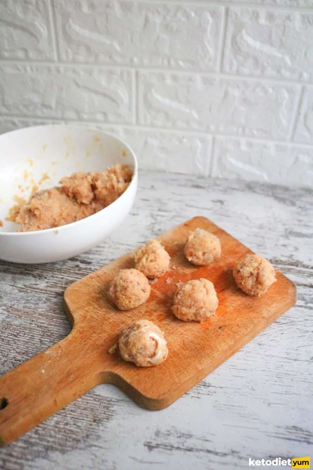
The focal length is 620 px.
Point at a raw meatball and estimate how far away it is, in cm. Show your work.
Pixel: (143, 344)
Endpoints: (122, 333), (167, 356)
Size in pixels = sqrt((167 - 122)**2 + (356 - 333)**2) = 51 px
Real size ~ 4.0 cm
Distance = focal length * real size / size in pixels = 620 * 4.0 / 51 = 48.6 cm
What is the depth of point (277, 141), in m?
0.708
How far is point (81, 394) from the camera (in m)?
0.496
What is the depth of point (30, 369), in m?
0.494
